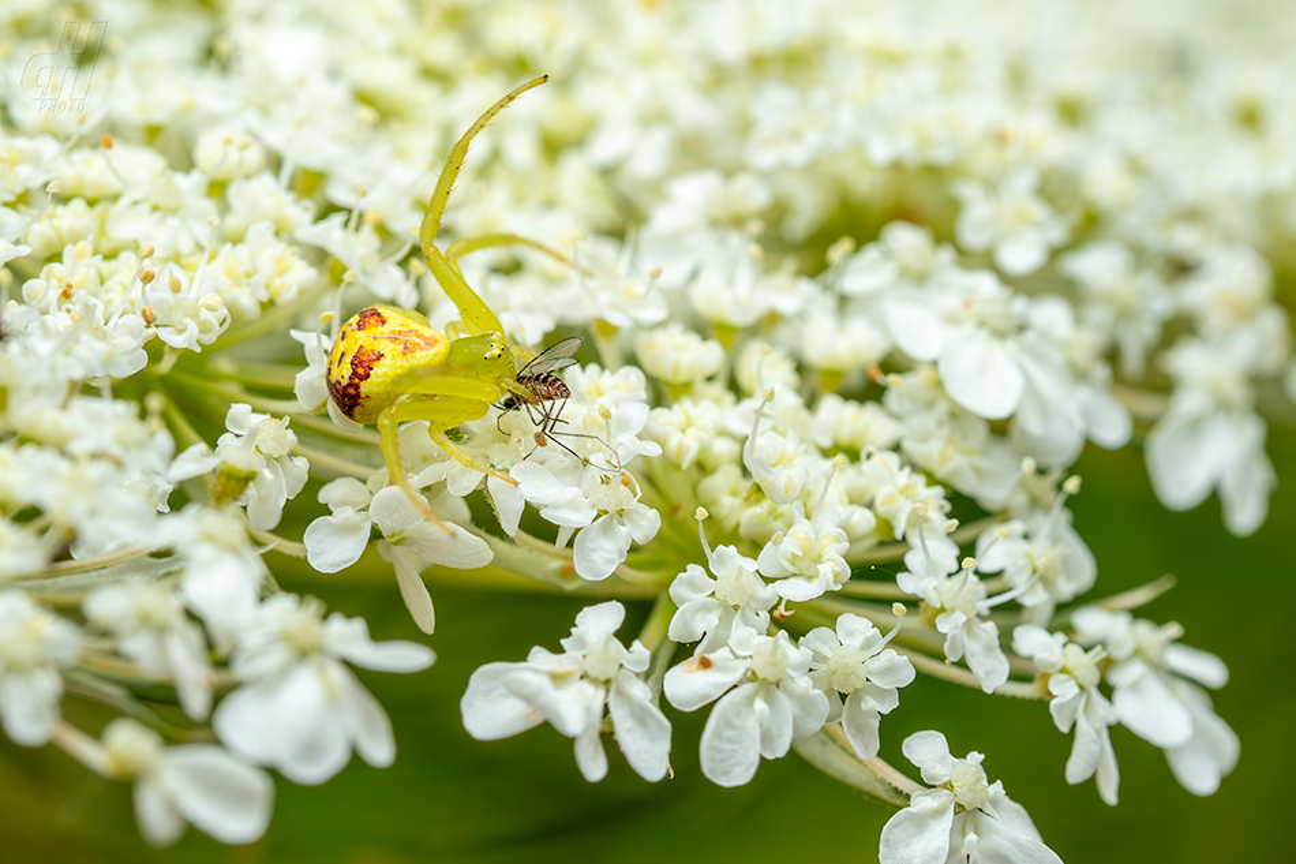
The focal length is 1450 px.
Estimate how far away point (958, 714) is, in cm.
6.9
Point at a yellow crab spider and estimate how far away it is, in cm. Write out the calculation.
Position in the image: (430, 358)
Edges: (393, 481), (524, 83)
Size in pixels = √((524 − 393)² + (481 − 83)²) = 419 px
True size ≈ 1.4 cm
Depth = focal length × true size / size in pixels = 1450 × 1.4 / 419 = 4.8 cm
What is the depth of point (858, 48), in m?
0.07
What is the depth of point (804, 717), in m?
0.05
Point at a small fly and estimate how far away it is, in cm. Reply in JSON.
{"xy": [546, 396], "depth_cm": 5.1}
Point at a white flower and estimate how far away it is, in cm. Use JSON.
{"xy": [310, 689], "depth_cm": 4.1}
